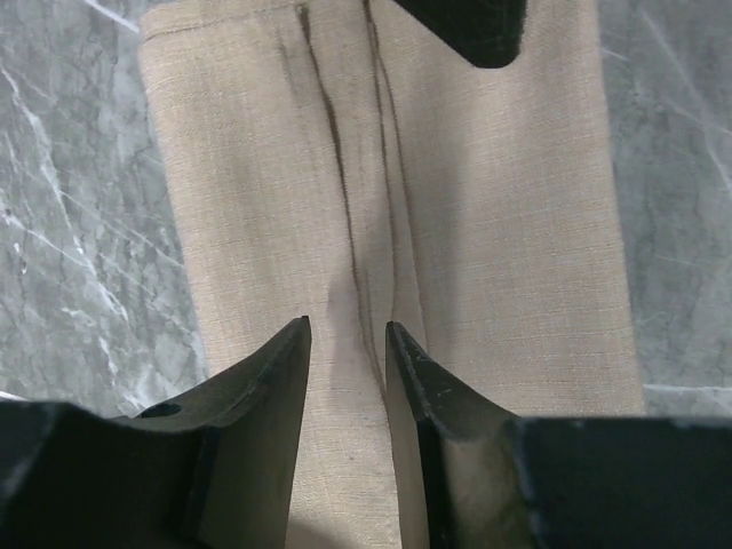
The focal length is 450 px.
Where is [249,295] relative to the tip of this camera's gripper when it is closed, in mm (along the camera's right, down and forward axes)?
(-38, -11, 23)

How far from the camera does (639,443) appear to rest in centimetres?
3.2

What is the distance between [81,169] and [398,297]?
154 millimetres

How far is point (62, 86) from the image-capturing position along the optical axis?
0.196 meters

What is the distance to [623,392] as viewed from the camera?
15.8 centimetres

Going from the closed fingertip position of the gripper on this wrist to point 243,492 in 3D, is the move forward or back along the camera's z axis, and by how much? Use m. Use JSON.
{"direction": "back", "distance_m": 0.074}

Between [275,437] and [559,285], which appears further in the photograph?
[559,285]

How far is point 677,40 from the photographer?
0.143 meters

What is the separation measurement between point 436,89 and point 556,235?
0.217 ft

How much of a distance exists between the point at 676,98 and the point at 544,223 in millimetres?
57

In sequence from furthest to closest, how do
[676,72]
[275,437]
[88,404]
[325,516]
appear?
[88,404], [325,516], [676,72], [275,437]

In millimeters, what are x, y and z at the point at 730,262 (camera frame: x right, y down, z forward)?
(123, -5, 148)

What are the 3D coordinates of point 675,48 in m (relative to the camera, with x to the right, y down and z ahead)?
(0.101, -0.074, 0.143)

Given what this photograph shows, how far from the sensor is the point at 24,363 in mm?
224

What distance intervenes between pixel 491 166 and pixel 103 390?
0.203 metres

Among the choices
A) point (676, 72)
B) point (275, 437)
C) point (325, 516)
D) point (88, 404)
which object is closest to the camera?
point (275, 437)

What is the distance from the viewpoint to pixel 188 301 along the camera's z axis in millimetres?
197

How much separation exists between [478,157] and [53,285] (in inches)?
7.98

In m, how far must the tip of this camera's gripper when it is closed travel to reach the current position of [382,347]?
0.027

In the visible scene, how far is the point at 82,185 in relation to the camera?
0.201 m

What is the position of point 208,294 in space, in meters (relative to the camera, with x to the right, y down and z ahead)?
(-0.060, 0.007, 0.173)

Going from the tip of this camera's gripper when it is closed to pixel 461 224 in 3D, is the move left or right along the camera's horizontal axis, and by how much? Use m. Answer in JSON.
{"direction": "right", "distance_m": 0.041}

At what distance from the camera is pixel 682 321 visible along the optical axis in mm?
154

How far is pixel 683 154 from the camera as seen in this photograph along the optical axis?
0.147 metres

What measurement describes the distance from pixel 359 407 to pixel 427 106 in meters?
0.115

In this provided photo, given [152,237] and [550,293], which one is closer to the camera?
[550,293]

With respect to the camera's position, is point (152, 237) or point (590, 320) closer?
point (590, 320)
